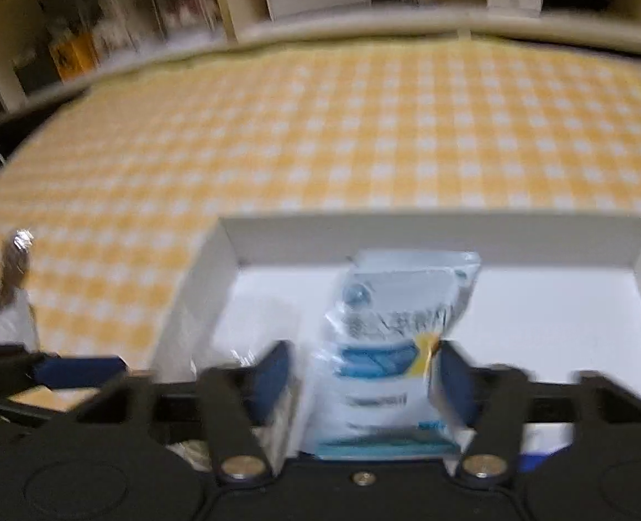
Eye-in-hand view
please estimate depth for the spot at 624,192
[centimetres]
It's 28.3 centimetres away.
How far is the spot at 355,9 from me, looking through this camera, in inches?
The spot at 355,9 sits about 22.9 inches away.
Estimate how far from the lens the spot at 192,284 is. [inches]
It's 10.6 inches away.
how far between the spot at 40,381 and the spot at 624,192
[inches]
Just about 17.6 inches.
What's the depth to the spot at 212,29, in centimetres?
Its depth is about 63.2 centimetres.
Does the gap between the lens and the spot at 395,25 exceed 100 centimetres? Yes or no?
no
